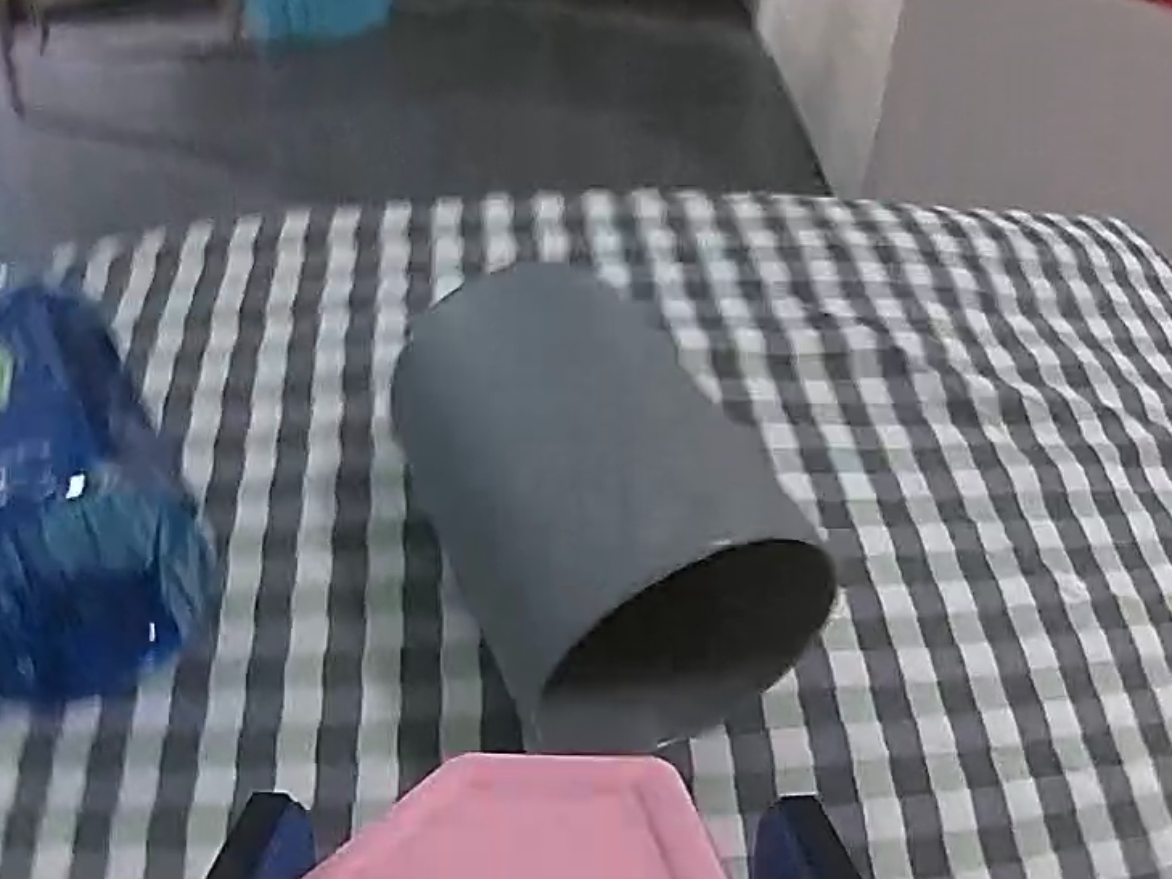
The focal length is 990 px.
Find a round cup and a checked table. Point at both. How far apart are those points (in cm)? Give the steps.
Round cup: pixel (600, 494), depth ≈ 18.2 cm
Checked table: pixel (1050, 622), depth ≈ 24.6 cm
Offset in the image plane ≈ 13.3 cm
Depth offset = 24.6 - 18.2 = 6.4 cm
Distance = sqrt(offset in the image plane^2 + depth offset^2) = sqrt(13.3^2 + 6.4^2) = 14.8 cm
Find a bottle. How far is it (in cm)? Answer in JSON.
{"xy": [37, 494], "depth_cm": 18.9}
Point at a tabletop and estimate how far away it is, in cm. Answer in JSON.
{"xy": [1050, 461], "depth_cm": 28.0}
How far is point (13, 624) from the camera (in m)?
0.197
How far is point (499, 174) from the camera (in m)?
1.401
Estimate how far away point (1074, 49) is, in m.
0.944
